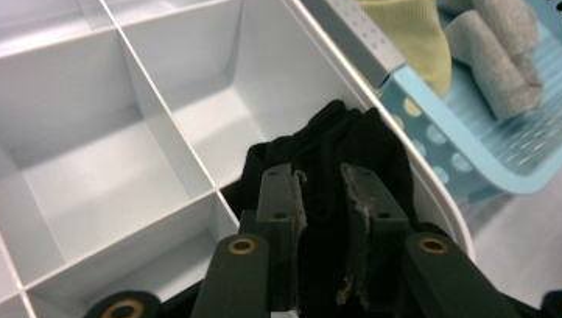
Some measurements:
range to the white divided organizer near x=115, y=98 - 17.0 cm
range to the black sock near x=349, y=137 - 10.2 cm
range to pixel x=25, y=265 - 10.3 cm
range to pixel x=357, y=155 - 10.0 cm
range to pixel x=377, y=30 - 13.3 cm
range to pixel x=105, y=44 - 14.1 cm
